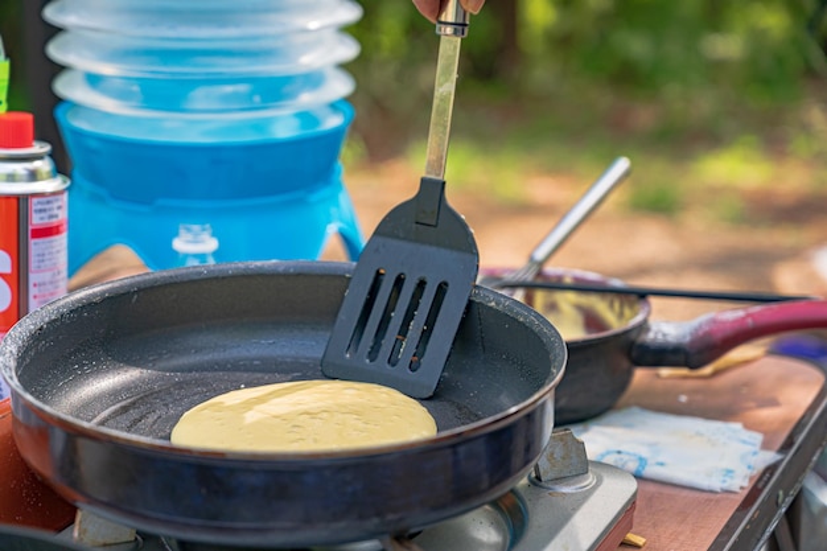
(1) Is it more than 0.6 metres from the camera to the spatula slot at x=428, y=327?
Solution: Yes.
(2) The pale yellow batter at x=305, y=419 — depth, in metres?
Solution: It's 0.825 metres away.
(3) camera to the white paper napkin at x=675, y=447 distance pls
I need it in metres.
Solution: It's roughly 0.993 metres from the lens.
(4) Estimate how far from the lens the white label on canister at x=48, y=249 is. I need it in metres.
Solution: Close to 0.963 metres.
